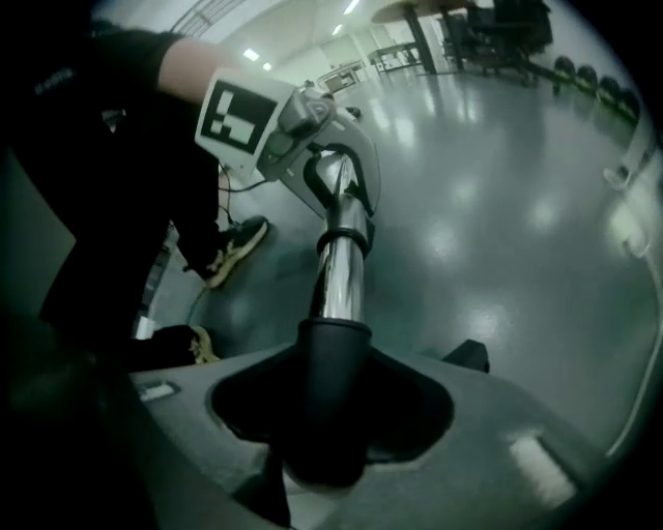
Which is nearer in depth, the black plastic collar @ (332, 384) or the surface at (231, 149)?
black plastic collar @ (332, 384)
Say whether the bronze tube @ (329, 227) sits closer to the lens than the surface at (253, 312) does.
bronze tube not visible
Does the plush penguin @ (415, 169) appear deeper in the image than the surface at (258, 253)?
not in this picture
